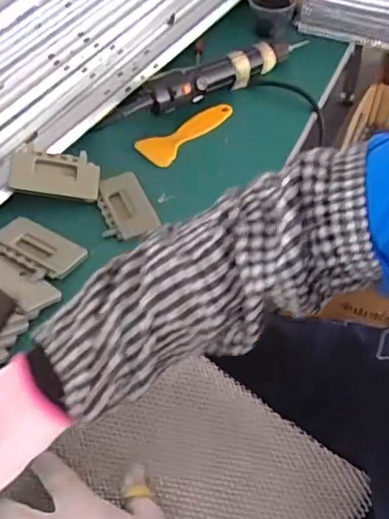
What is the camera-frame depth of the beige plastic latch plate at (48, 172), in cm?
58.1
